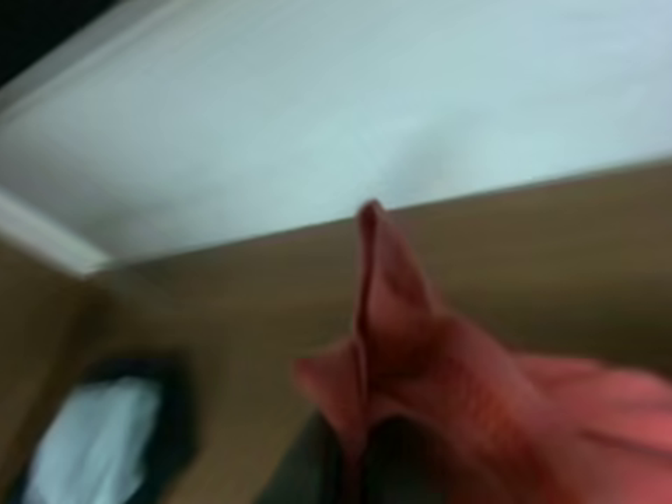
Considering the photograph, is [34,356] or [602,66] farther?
[34,356]

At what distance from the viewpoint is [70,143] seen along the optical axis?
2.302 ft

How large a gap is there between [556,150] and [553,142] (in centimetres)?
1.4

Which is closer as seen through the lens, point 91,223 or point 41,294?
point 91,223

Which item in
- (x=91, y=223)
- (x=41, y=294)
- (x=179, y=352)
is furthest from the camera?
(x=41, y=294)

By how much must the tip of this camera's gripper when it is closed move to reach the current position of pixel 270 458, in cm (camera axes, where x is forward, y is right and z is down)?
(46.1, -8.2, 21.8)

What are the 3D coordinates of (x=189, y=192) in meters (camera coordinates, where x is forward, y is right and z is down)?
(0.747, -0.238, -0.097)

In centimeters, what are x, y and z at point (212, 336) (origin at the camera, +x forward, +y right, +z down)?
(73.8, -19.9, 13.7)

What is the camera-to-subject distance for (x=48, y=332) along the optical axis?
987 mm

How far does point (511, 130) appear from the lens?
0.515 meters

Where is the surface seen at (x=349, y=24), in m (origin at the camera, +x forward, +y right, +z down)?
(0.449, 0.014, -0.226)

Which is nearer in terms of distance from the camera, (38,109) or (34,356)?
(38,109)

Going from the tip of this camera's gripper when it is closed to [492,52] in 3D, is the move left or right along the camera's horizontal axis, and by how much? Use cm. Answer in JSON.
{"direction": "right", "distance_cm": 15.2}

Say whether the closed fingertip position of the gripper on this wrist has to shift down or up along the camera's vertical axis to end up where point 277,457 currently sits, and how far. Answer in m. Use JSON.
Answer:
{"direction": "down", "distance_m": 0.214}

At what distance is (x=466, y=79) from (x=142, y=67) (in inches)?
14.99

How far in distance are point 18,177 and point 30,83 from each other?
0.250 metres

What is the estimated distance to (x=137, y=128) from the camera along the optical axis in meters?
0.642

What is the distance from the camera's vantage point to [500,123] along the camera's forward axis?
50.9cm

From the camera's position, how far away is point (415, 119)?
53.0 cm

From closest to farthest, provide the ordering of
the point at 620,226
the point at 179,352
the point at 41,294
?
the point at 620,226, the point at 179,352, the point at 41,294

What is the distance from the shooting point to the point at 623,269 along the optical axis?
1.480ft

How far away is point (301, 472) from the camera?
6.1cm

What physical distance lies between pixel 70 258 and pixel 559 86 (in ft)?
3.398

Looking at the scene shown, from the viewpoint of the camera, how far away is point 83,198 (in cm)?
82.9

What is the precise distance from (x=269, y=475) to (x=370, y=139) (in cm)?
42.7

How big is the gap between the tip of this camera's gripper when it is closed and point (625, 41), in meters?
0.467

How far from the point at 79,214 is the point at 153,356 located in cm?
32.4
